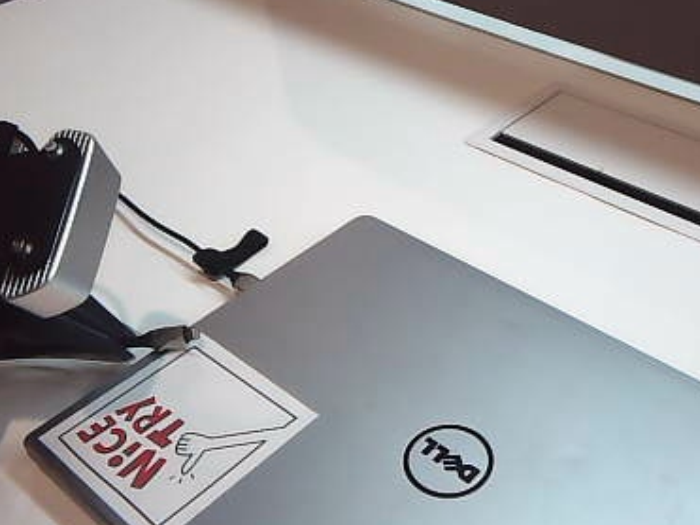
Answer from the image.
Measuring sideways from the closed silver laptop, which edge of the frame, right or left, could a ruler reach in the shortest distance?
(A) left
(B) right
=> (B) right
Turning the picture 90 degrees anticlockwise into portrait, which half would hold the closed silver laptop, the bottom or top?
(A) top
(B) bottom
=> (A) top
